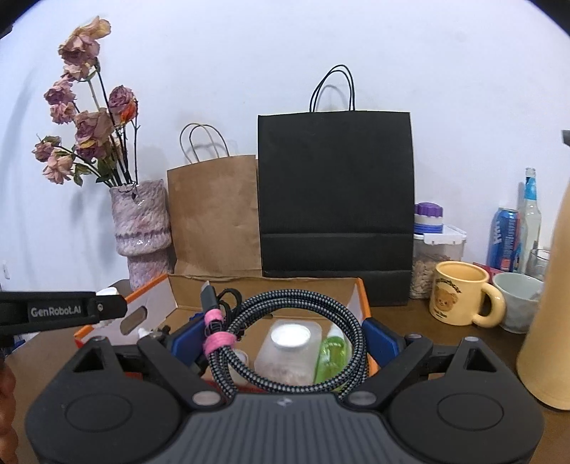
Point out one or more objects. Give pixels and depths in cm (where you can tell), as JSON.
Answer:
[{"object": "pale cup", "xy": [518, 303]}, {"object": "green bottle", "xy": [333, 353], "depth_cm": 27.6}, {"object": "yellow mug", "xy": [460, 293], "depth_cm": 33.2}, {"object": "box", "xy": [264, 289]}, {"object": "coiled braided cable", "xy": [296, 343]}]

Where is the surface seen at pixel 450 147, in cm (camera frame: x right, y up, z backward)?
(34.7, 23.3, -44.6)

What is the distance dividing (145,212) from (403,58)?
63.2 centimetres

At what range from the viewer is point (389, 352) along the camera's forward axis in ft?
0.340

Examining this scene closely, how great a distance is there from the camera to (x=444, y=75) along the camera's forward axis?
39.5 cm

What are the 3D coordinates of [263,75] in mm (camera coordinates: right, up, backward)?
(-48, 381, -460)

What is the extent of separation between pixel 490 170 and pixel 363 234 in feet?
1.216

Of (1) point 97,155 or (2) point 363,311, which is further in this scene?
(1) point 97,155

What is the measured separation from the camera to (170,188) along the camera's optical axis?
1.718 feet

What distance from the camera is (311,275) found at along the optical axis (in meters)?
0.448

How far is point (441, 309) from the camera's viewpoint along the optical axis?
36.1 cm

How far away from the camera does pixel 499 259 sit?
0.448 metres

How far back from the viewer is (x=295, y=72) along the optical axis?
1.475 feet

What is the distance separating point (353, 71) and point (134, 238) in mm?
565

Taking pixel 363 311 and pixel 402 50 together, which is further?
pixel 402 50

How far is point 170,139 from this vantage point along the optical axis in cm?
52.8

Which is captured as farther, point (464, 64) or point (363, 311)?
point (464, 64)

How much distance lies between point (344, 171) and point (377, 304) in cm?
23.2
